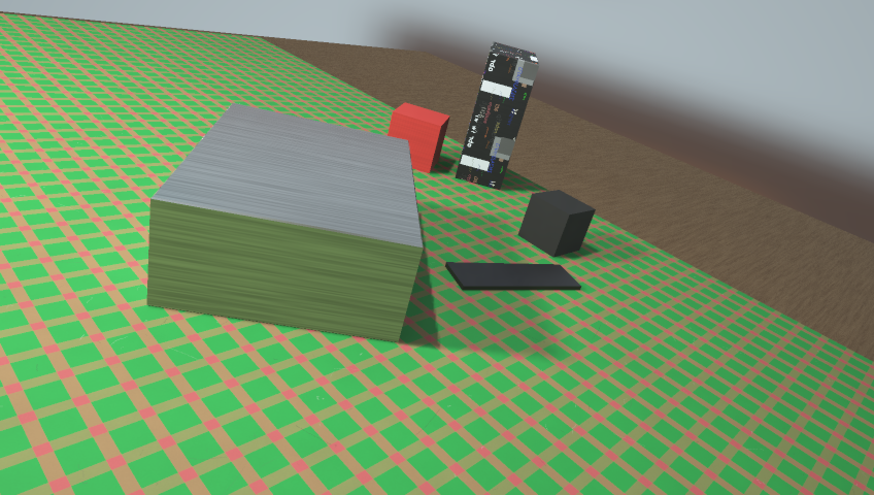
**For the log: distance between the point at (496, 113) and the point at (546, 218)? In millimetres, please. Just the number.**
142

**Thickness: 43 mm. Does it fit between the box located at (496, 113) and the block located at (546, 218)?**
yep

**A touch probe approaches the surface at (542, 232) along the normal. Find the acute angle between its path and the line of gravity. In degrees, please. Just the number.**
90

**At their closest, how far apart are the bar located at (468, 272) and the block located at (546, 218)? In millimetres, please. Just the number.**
19

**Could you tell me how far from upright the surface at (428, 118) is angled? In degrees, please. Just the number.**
88

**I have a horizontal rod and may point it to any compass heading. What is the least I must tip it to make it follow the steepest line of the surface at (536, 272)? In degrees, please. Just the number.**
0

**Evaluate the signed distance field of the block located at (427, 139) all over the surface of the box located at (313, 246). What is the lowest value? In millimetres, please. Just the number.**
122

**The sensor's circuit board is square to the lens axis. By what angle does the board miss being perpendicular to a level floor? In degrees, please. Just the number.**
26

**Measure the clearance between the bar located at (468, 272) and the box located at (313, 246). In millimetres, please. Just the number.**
39

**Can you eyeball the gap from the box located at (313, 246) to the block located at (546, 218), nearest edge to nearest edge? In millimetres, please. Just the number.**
115

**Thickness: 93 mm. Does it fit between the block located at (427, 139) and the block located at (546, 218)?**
yep

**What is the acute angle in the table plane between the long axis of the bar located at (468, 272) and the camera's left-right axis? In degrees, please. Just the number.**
22

